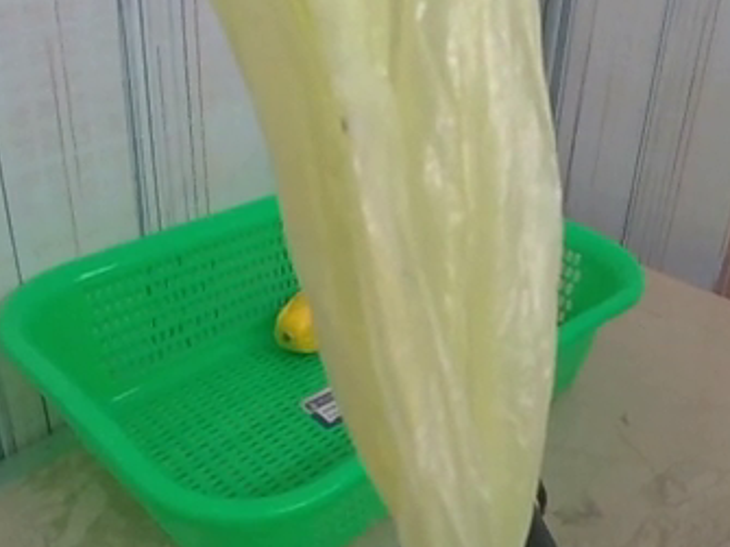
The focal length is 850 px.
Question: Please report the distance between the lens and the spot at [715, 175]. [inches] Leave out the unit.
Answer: 30.1

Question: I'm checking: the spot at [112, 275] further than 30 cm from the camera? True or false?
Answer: True.

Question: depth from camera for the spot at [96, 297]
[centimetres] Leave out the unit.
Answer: 56.7

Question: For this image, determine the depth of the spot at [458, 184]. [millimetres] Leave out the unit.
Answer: 73

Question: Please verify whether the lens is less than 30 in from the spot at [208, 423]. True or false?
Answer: True.

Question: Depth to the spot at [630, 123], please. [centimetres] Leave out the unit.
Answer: 80.6

